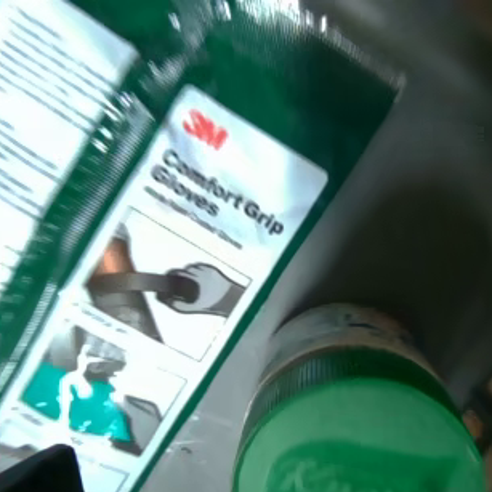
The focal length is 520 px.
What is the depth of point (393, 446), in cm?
11.8
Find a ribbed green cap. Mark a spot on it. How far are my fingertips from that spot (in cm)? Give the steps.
Where the fingertips would meet: at (308, 473), depth ≈ 9.5 cm
Ribbed green cap: at (358, 491), depth ≈ 11.7 cm
Forward = object depth − fingertip depth = 11.7 − 9.5 = 2.2 cm
Right of the fingertips ≈ 1.1 cm
Down from the fingertips ≈ 1.2 cm
Distance = √(forward² + right² + down²) = √(2.2² + 1.1² + 1.2²) = 2.7 cm
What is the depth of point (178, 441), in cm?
21.2
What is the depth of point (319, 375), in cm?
12.6
